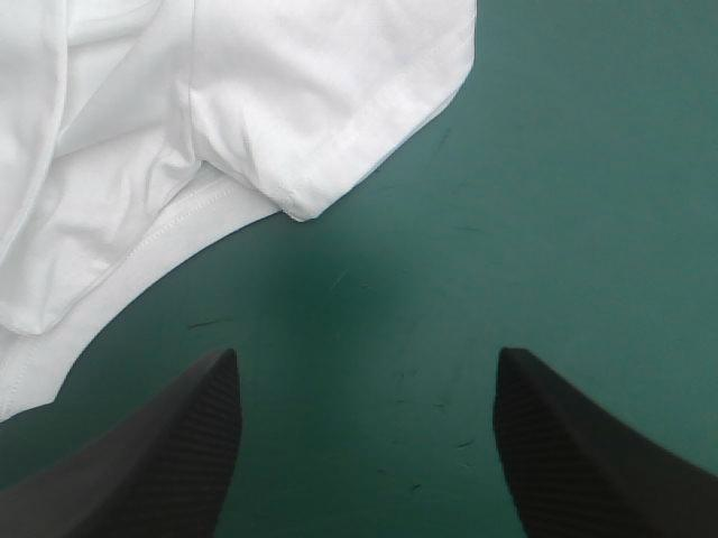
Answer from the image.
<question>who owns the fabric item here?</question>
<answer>can't tell from the photo</answer>
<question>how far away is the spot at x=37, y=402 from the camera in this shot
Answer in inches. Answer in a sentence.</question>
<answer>I'd estimate 9.8 in.</answer>
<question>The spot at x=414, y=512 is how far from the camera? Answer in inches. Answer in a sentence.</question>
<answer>I'd say 10.8 in.</answer>
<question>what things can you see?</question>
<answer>white cloth, green surface, two dark gripper fingers</answer>
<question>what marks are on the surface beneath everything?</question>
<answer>small dark scuffs and scratches</answer>
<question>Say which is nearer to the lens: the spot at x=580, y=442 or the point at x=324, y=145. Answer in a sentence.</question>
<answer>It's the spot at x=580, y=442.</answer>
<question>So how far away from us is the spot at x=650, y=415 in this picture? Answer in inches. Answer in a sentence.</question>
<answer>I'd estimate 11.1 in.</answer>
